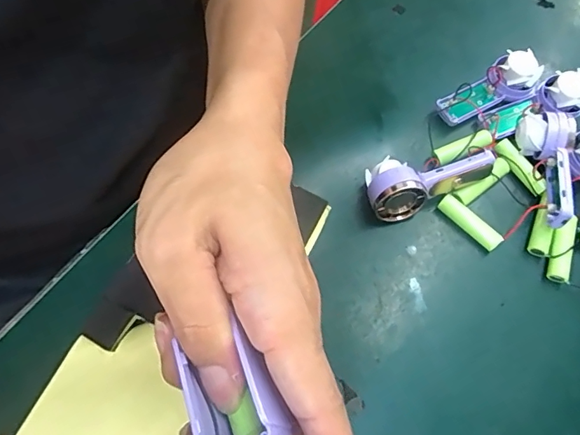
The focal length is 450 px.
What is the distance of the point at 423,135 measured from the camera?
1.170 feet

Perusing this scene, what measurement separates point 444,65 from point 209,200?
0.282 metres

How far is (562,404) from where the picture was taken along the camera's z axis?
0.291 metres

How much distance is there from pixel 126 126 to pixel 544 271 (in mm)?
326

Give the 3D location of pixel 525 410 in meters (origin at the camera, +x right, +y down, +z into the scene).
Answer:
(0.151, 0.121, 0.291)

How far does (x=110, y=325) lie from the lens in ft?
1.034

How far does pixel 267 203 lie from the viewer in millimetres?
189

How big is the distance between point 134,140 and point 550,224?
1.032ft

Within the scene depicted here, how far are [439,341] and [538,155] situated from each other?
163mm

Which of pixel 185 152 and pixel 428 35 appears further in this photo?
pixel 428 35

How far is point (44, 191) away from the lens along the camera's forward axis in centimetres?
34.5

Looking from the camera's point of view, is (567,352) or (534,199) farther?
(534,199)

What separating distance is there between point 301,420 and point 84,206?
0.852ft

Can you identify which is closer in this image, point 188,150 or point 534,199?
point 188,150

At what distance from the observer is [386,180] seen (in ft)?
1.025

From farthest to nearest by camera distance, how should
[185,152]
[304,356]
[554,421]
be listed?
1. [554,421]
2. [185,152]
3. [304,356]

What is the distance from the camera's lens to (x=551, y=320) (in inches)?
12.14

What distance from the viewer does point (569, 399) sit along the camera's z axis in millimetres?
291

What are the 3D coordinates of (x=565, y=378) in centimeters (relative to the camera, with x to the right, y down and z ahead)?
(18.1, 10.4, 29.5)

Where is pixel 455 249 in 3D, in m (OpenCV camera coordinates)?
(0.123, 0.023, 0.329)

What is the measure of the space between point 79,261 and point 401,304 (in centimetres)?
22.1

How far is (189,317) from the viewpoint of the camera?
0.178m

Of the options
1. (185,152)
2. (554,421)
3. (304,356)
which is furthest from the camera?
(554,421)
